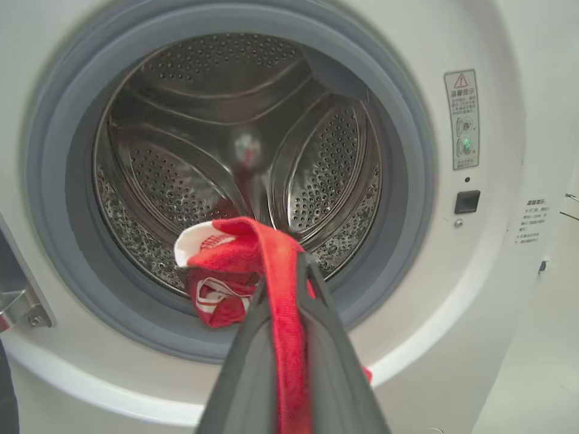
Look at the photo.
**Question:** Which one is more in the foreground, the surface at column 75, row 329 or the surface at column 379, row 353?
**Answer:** The surface at column 75, row 329

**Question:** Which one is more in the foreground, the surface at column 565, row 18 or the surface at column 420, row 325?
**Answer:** The surface at column 565, row 18

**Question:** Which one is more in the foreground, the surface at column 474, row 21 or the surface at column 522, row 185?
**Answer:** The surface at column 474, row 21

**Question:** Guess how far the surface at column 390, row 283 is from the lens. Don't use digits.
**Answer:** Eleven inches

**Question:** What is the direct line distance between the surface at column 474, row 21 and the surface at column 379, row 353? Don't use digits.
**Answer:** Thirteen inches

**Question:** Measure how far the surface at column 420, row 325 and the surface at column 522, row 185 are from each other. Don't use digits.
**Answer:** Seven inches

